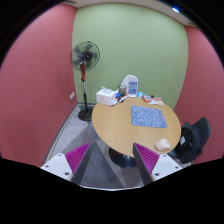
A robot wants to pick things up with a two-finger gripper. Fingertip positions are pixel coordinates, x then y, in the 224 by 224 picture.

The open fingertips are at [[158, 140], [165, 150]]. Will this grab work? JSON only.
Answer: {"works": true}

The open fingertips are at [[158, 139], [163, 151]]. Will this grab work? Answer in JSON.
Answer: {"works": true}

